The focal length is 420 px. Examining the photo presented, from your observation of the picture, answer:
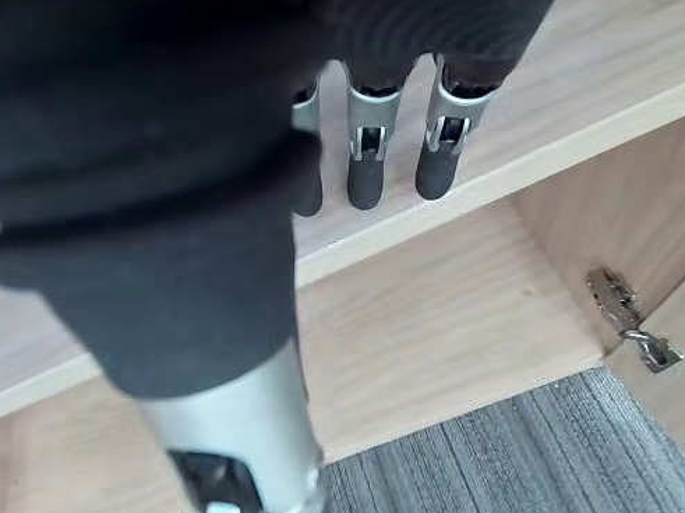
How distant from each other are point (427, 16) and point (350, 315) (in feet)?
1.67

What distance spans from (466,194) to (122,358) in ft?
0.46

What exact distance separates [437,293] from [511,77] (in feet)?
1.29

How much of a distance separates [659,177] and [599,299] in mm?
162

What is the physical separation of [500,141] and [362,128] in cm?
5.7

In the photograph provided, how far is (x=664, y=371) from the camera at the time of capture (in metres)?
0.39

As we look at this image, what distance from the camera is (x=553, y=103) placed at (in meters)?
0.17

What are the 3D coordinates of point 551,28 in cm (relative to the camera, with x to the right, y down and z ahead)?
(8.2, -8.9, 18.3)

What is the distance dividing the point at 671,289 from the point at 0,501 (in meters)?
0.82

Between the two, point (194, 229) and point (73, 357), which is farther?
point (73, 357)

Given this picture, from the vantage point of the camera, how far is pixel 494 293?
531mm

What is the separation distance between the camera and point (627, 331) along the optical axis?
40.0cm

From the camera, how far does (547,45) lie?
179 mm

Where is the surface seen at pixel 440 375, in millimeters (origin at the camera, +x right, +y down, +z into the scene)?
(118, 146, 509)

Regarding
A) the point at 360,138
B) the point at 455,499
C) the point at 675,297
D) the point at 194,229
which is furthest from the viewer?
the point at 455,499

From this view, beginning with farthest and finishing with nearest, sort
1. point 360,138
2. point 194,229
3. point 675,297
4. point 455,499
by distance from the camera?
point 455,499 > point 675,297 > point 360,138 > point 194,229

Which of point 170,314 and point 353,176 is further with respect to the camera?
point 353,176

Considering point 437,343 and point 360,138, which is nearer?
point 360,138

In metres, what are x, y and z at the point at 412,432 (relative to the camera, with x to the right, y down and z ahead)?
(0.091, 0.233, 0.542)

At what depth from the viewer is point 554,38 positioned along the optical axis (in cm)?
18.0

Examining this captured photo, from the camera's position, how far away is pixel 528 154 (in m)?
0.16

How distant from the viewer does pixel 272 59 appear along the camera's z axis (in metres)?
0.05

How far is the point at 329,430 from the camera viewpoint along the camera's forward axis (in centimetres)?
50.5
